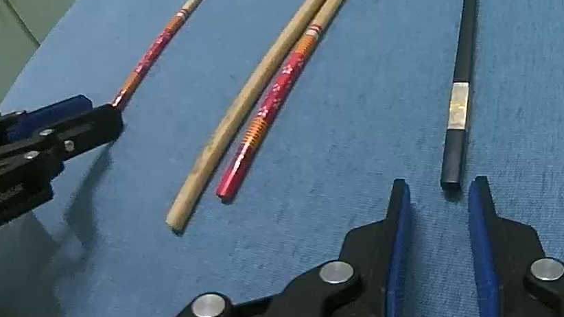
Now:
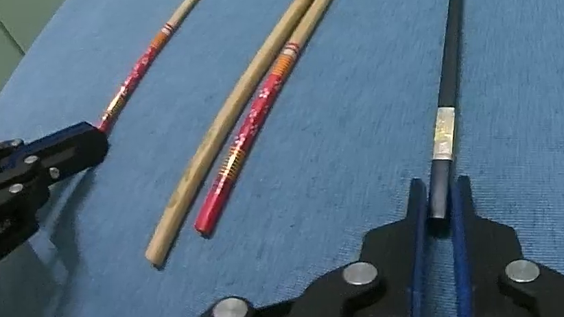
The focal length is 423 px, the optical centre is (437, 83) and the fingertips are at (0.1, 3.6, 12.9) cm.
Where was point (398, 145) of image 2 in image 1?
[414, 118]
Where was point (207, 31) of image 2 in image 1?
[225, 17]
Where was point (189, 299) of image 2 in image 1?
[208, 261]
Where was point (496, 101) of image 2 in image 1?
[504, 80]
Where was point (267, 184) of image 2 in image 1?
[288, 152]
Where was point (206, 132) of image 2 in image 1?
[229, 106]
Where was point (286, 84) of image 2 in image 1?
[308, 62]
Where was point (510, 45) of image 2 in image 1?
[518, 30]
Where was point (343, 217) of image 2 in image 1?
[361, 181]
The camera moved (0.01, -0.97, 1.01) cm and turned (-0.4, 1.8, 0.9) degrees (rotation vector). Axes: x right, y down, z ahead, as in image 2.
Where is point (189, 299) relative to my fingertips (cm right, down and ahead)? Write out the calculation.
Match in image 1: (208, 261)
Lens distortion: too large to triangulate
Depth: about 11.0 cm
Right of the camera: about -8.3 cm
Down from the camera: about 7.3 cm
From the fingertips = (right, down, depth) - fingertips = (-8.3, 7.3, 11.0) - (0.1, 3.6, 12.9) = (-8.4, 3.7, -1.9) cm
If I closed now, would that point be between the fingertips? no
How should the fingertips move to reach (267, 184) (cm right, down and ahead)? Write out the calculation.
Match in image 1: (288, 152)
Lens distortion: too large to triangulate
Depth: about 13.8 cm
Right of the camera: about -6.0 cm
Down from the camera: about 3.6 cm
From the fingertips = (right, down, depth) - fingertips = (-6.0, 3.6, 13.8) - (0.1, 3.6, 12.9) = (-6.1, 0.0, 0.9) cm
If I closed now, would that point be between the fingertips? no
